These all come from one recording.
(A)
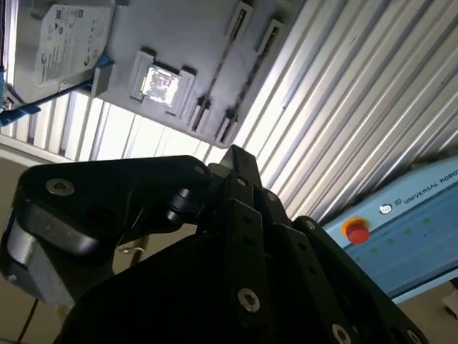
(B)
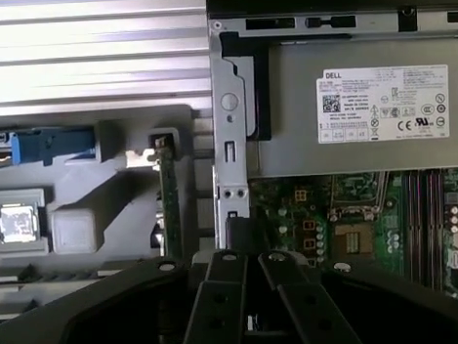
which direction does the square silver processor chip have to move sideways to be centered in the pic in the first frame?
Right

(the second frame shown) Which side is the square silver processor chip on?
Left

